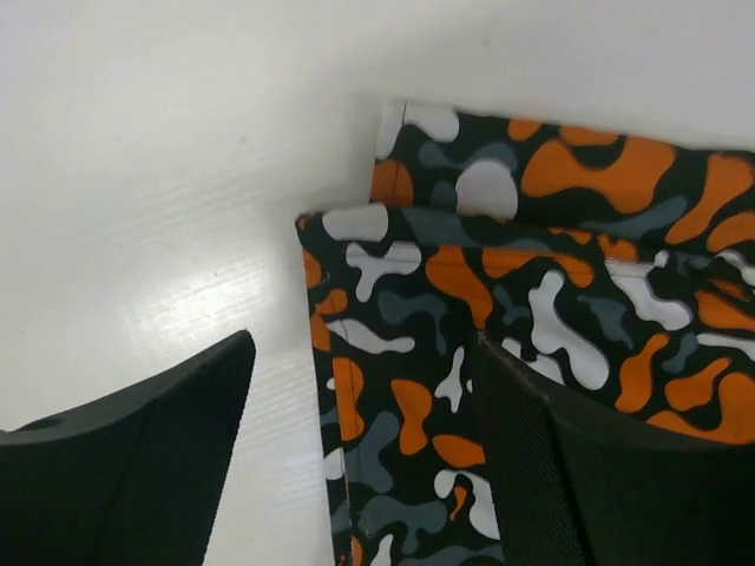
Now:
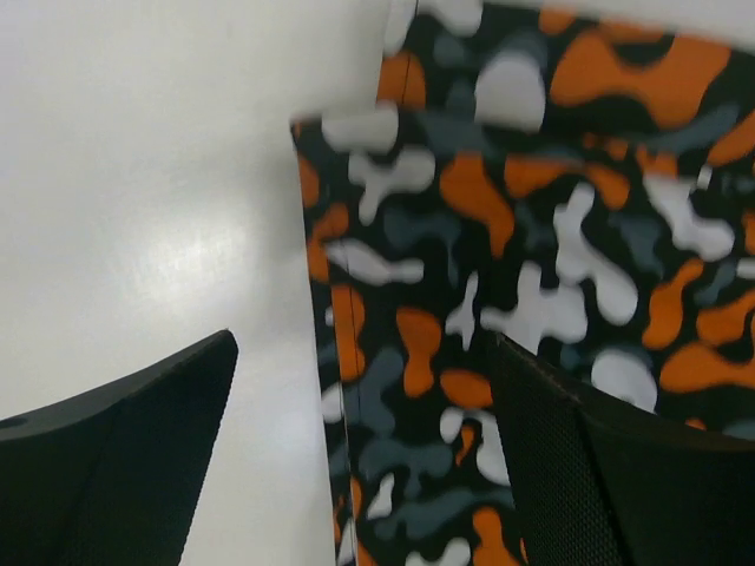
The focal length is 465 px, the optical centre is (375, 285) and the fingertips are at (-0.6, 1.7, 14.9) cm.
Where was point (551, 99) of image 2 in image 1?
[522, 194]
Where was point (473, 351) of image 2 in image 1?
[461, 413]
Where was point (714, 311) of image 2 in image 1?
[681, 378]
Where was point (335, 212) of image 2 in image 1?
[335, 292]
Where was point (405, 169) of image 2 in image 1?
[396, 254]
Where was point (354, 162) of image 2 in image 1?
[351, 248]
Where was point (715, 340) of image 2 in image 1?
[684, 405]
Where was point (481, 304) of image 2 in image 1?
[467, 373]
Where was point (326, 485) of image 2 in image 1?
[328, 542]
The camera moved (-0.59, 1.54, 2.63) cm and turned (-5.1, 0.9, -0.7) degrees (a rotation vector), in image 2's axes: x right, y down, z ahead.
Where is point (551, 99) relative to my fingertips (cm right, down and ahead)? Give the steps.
Same point in image 1: (522, 194)
Lens distortion: small
With the camera's turn undone = (522, 194) rotated by (5.1, -0.9, 0.7) degrees = (518, 153)
Parallax in y = 153 - 99 = 54 px
Pixels from centre = 153 - 285 = -132 px
Depth = (focal length * move down - pixels from centre * move ahead) / parallax = (465 * 1.54 - (-132) * 2.63) / 54 = (716.1 - (-347.16)) / 54 = 1063.26 / 54 = 19.7 cm
Right of the camera = (x - centre x) * depth / focal length = (551 - 375) * 19.7 / 465 = 7.5 cm
Down from the camera = (y - centre y) * depth / focal length = (99 - 285) * 19.7 / 465 = -7.9 cm
From the fingertips = (right, down, depth) - fingertips = (7.5, -7.9, 19.7) - (-0.6, 1.7, 14.9) = (8.1, -9.6, 4.8) cm
Would closing now pinch that exact spot? no
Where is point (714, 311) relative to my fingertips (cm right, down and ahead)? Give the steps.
Same point in image 1: (681, 378)
Lens distortion: small
With the camera's turn undone = (681, 378) rotated by (5.1, -0.9, 0.7) degrees = (666, 338)
Parallax in x = 666 - 714 = -48 px
Pixels from centre = 666 - 375 = 291 px
Depth = (focal length * move right - pixels from centre * move ahead) / parallax = (465 * (-0.59) - 291 * 2.63) / (-48) = (-274.35 - 765.33) / (-48) = -1039.68 / (-48) = 21.7 cm
Right of the camera: about 16.1 cm
Down from the camera: about 1.3 cm
From the fingertips = (right, down, depth) - fingertips = (16.1, 1.3, 21.7) - (-0.6, 1.7, 14.9) = (16.7, -0.4, 6.8) cm
Would closing now pinch that exact spot? no
